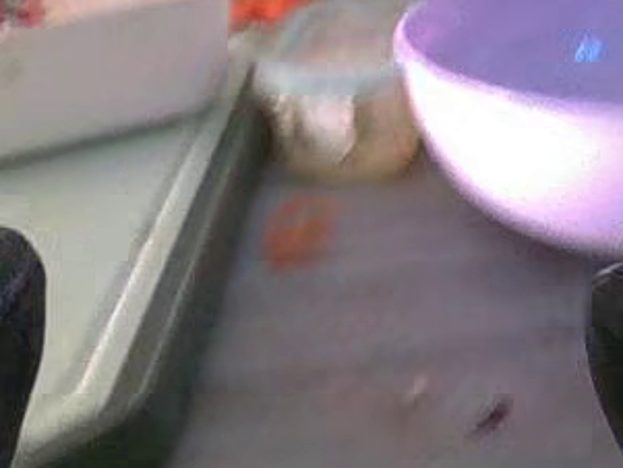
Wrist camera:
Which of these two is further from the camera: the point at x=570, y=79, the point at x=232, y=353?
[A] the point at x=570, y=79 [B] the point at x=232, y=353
[A]
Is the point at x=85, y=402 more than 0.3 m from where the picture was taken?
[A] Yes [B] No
[B]
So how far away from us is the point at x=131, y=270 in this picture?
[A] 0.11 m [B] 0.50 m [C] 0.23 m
[C]
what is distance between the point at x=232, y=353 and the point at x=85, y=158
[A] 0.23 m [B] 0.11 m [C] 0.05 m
[B]
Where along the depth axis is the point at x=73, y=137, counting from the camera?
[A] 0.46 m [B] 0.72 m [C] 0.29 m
[C]
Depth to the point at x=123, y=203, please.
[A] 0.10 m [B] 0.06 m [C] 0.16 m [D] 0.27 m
[D]
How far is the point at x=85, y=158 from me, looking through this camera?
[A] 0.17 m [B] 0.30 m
[B]
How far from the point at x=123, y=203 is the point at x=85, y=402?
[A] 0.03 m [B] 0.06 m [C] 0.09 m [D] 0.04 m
[C]
